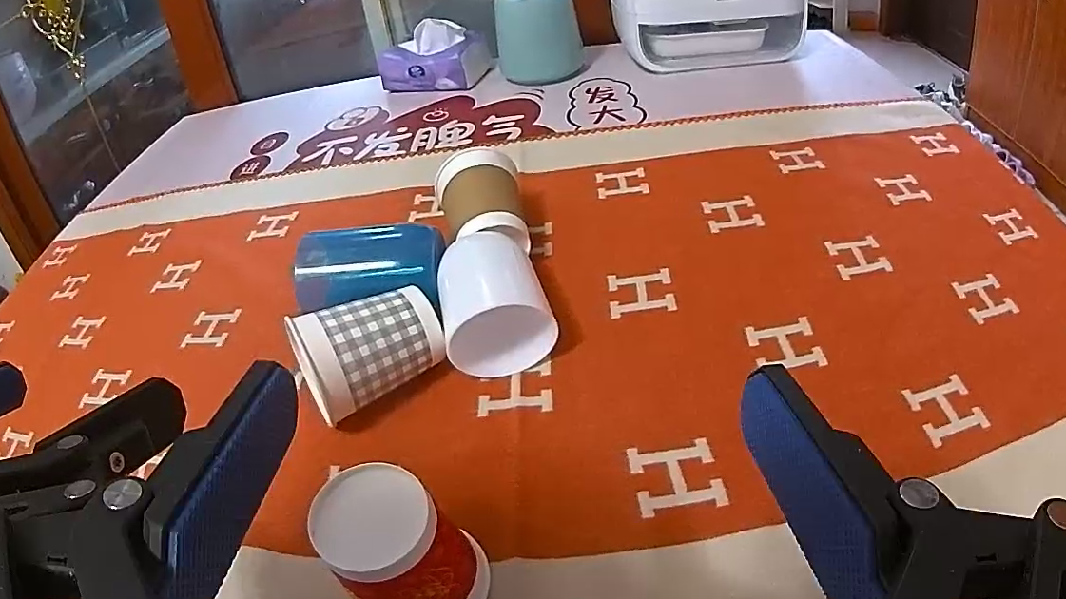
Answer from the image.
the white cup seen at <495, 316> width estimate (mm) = 63
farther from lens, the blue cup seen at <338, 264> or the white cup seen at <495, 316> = blue cup
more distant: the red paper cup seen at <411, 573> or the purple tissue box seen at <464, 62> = purple tissue box
